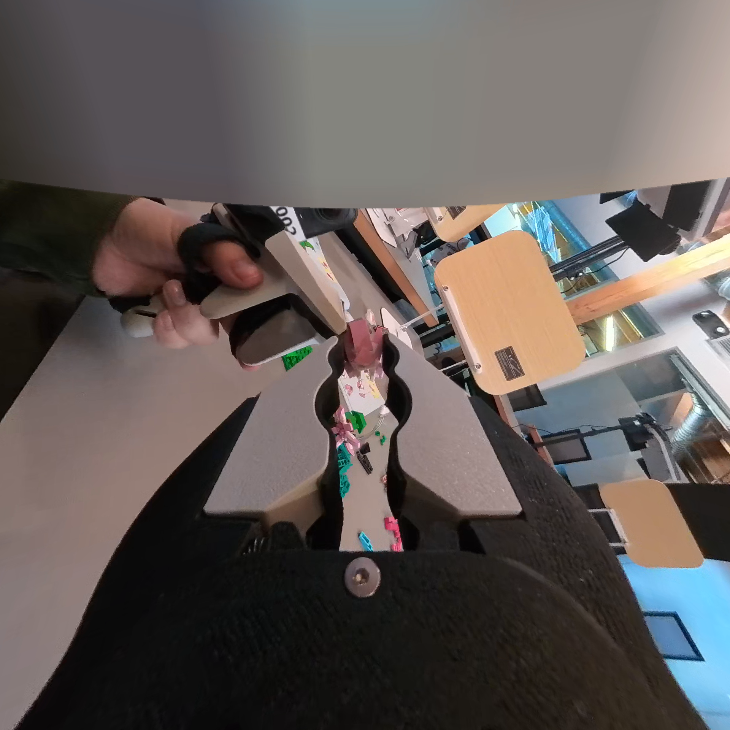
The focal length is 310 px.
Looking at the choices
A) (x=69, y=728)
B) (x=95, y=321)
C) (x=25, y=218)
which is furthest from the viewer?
(x=95, y=321)

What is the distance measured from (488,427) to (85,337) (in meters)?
0.260

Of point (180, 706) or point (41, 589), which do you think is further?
point (41, 589)

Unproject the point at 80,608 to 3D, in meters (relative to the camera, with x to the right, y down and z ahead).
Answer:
(-0.150, 0.128, 0.162)

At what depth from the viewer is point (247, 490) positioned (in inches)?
2.68

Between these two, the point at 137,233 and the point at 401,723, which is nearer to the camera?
the point at 401,723

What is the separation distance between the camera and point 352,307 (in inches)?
24.76

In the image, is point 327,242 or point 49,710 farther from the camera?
point 327,242

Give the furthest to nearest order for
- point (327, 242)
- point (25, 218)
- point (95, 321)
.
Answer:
1. point (327, 242)
2. point (95, 321)
3. point (25, 218)

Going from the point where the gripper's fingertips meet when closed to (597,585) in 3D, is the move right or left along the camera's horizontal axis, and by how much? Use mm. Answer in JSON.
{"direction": "right", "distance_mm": 40}

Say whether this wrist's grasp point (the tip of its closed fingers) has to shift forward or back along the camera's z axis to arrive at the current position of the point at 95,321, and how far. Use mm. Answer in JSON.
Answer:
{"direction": "forward", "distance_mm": 66}

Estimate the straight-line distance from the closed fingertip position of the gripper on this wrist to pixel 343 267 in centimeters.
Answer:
55.2

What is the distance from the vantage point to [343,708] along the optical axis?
3.8cm

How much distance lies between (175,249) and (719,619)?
424.9 cm

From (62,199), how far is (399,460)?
0.225 metres

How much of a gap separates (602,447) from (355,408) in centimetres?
393.5

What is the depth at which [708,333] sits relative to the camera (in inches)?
123.73

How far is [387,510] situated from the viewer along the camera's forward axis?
0.455 m

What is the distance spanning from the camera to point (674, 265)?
247.1 cm

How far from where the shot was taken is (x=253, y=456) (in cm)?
7.6

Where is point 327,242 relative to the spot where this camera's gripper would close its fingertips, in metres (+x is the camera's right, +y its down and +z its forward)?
(-0.078, -0.243, 0.490)

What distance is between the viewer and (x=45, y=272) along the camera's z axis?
186 millimetres

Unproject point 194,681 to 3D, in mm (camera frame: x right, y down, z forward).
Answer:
(-22, 41, 40)

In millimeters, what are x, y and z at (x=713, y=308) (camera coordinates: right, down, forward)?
(3673, -591, 3228)

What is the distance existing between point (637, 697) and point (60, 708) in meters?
0.075

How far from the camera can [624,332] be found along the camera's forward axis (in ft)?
12.594

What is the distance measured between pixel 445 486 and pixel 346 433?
273mm
